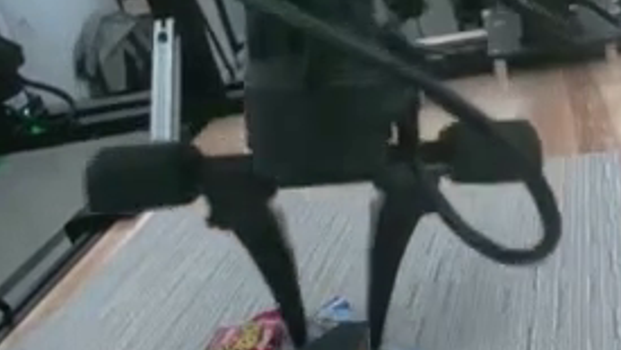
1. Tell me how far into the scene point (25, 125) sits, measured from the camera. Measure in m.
About 0.875 meters.
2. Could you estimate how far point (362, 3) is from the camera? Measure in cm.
About 30.7 centimeters.
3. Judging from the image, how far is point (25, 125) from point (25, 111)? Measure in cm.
About 1.7 centimeters.
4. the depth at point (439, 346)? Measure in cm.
About 35.3 centimeters.
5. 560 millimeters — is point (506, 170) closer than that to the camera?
Yes.
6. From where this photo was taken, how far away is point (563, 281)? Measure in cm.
About 37.1 centimeters.
